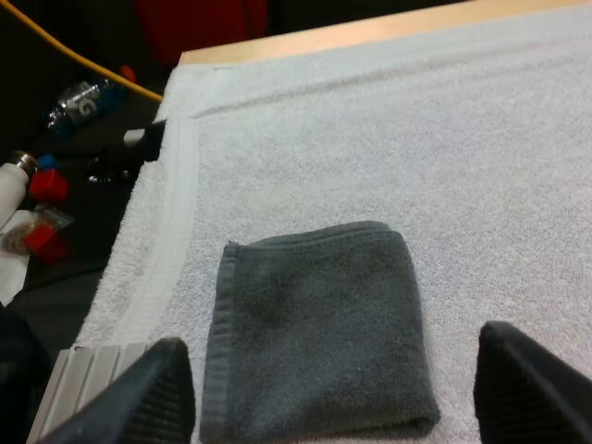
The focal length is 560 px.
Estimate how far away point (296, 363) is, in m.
0.347
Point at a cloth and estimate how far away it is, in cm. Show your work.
Position in the image: (315, 342)
Edges: (209, 336), (421, 328)
Apparent size = √((421 - 209)² + (336 - 328)²) = 212 px
Actual size ≈ 13.5 cm
Distance = focal length × actual size / apparent size = 560 × 13.5 / 212 = 35.7 cm
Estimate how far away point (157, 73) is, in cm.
126.7
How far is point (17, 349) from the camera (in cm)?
61.8
